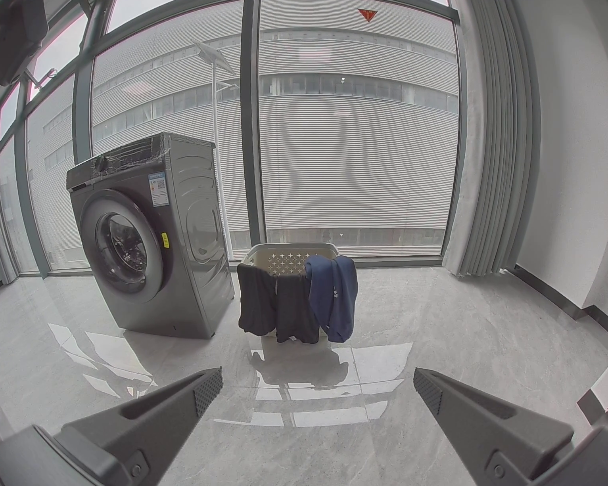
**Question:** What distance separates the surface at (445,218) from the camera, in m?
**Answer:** Around 1.45 m.

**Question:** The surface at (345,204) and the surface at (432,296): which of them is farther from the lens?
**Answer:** Farther: the surface at (345,204)

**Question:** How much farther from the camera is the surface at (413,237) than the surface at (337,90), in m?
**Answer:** 0.33 m, approximately.

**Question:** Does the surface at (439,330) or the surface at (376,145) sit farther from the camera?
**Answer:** It would be the surface at (376,145).

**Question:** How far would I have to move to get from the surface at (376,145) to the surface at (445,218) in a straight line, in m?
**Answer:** 0.79 m or so.

